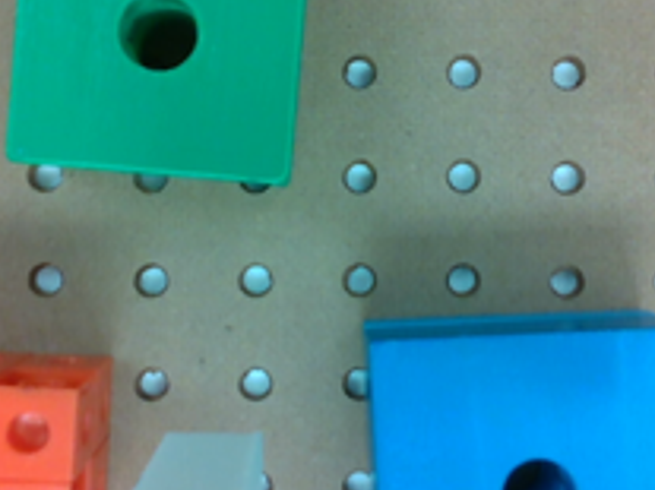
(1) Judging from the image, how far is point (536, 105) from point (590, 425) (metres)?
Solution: Roughly 0.08 metres.
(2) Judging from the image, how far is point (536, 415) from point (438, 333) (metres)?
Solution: Roughly 0.03 metres.
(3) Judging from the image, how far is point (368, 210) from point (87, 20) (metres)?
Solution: Roughly 0.08 metres.
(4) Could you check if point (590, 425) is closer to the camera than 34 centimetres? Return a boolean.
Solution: True
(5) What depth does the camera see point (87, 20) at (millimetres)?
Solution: Roughly 200 millimetres.
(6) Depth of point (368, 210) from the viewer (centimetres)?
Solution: Roughly 24 centimetres.
